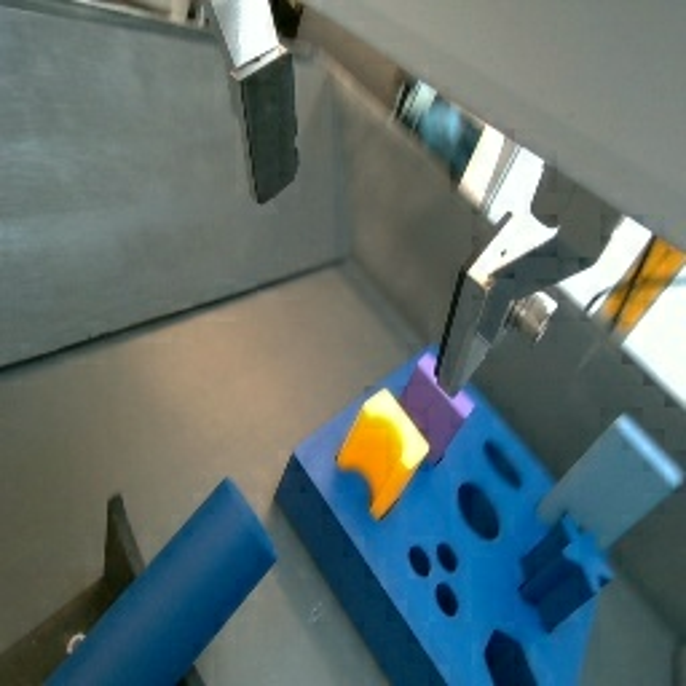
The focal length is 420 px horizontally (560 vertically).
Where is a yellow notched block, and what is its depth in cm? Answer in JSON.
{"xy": [381, 443], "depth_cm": 31.3}
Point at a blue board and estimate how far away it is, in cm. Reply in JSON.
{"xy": [432, 588], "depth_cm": 29.9}
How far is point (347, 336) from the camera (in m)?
0.51
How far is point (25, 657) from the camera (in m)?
0.23
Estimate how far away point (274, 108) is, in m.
0.14
